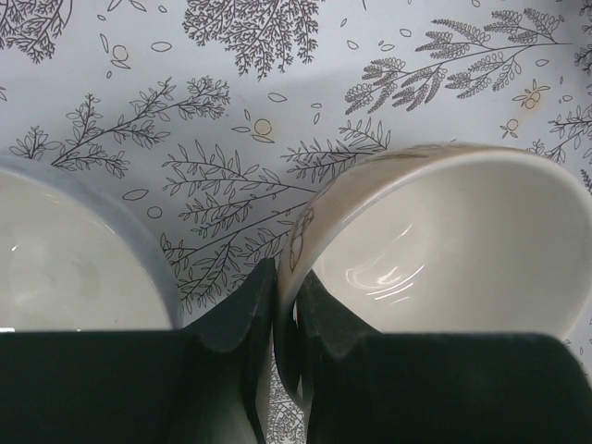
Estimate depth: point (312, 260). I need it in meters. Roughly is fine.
0.10 m
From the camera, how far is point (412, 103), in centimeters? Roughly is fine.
17 cm
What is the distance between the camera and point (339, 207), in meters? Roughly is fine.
0.10 m
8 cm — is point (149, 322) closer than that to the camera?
no
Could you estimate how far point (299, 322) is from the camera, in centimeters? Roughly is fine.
11 cm
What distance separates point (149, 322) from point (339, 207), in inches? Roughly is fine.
5 in
